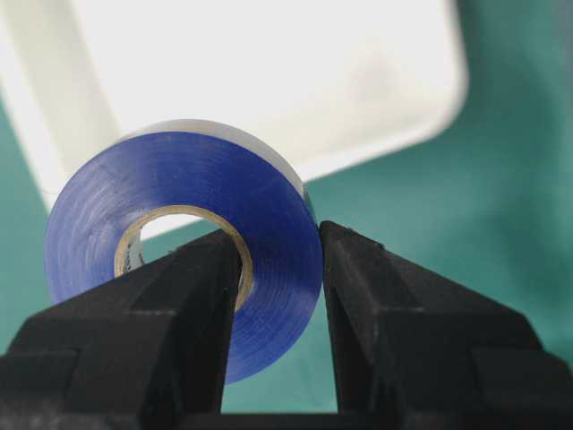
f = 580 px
Prompt: Quick one: depth of point x=129, y=331 (centimeters)? Number only.
Response: 8.5

Prompt: Estimate the real-world distance between point x=307, y=38 and point x=193, y=173. [centimeters] Number only.
Response: 22.1

Prompt: Check which of point x=399, y=36 and point x=269, y=319 is farther from the camera.
Response: point x=399, y=36

Prompt: I need to know which is nearer the camera, point x=193, y=173 or point x=307, y=38.
Response: point x=193, y=173

Prompt: What's the distance to point x=397, y=188 from the camera position (centimeters)? Number only.
Response: 36.8

Prompt: Give me the range from the camera to point x=488, y=90. [centimeters] Number only.
Response: 36.3

Prompt: In the actual world, point x=488, y=90 is how far from point x=397, y=188 (centimeters)? Number only.
Response: 8.2

